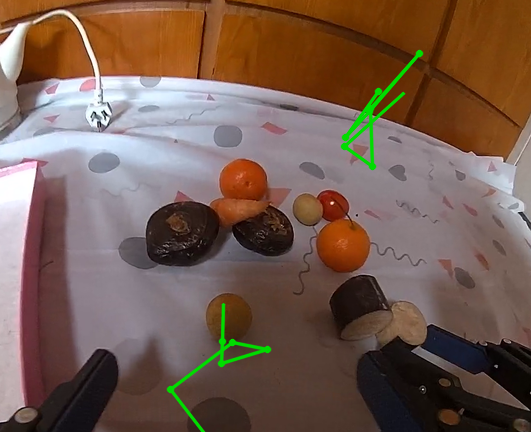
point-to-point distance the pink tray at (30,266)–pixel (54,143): 0.18 m
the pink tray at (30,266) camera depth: 0.13 m
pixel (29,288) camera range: 0.12 m
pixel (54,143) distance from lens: 0.25 m
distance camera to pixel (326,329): 0.18 m
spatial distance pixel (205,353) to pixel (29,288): 0.10 m
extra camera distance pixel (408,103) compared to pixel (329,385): 0.36 m
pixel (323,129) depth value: 0.43 m
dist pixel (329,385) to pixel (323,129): 0.36 m
